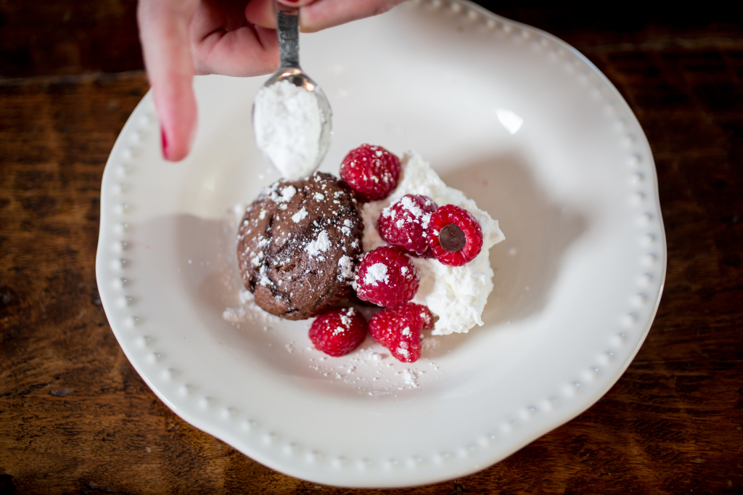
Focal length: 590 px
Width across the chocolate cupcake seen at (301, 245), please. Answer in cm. 4.8 centimetres
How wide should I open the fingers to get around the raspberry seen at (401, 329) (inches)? 0.9 inches
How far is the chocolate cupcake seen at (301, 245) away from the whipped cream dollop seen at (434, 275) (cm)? 5.3 centimetres
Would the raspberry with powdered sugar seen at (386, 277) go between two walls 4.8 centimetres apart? Yes
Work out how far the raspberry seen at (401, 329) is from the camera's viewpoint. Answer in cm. 22.0 centimetres
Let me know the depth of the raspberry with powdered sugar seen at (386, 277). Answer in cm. 21.1 centimetres
